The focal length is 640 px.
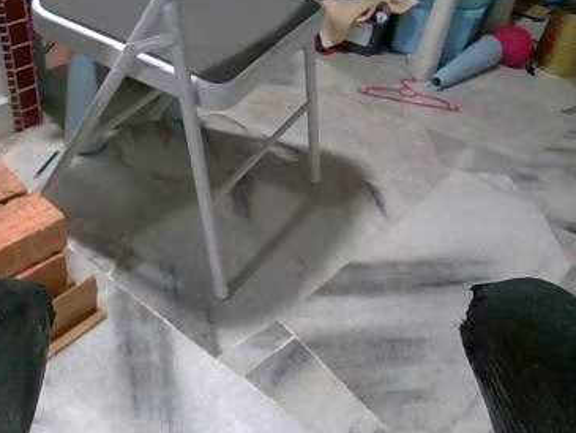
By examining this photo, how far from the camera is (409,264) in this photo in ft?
3.889

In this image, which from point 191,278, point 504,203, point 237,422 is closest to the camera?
point 237,422

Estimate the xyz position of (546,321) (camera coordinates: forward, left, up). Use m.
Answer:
(0.087, -0.034, -0.014)

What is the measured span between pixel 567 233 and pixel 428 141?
0.355 m

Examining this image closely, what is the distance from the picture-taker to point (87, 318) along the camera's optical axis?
99.0 cm

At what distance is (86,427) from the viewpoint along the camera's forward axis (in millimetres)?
856

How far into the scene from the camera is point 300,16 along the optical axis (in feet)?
3.403

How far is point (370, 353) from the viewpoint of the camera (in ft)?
3.358

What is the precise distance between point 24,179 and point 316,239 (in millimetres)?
582

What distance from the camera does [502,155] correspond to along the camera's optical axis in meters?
1.486

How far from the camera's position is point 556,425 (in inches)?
3.17

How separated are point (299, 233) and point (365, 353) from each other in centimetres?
28.5

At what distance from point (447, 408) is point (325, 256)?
34.2 centimetres

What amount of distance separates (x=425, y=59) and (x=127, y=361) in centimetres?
112.4

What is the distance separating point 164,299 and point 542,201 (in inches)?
32.12

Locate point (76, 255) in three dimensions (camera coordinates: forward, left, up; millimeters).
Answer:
(1094, 375, -69)

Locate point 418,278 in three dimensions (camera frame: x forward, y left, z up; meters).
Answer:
(1.161, -0.231, -0.114)

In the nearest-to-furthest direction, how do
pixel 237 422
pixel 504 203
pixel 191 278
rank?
1. pixel 237 422
2. pixel 191 278
3. pixel 504 203

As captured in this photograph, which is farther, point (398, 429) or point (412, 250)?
point (412, 250)

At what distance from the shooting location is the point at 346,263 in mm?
1167

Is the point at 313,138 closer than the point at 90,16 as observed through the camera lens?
No

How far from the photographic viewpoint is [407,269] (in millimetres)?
1178
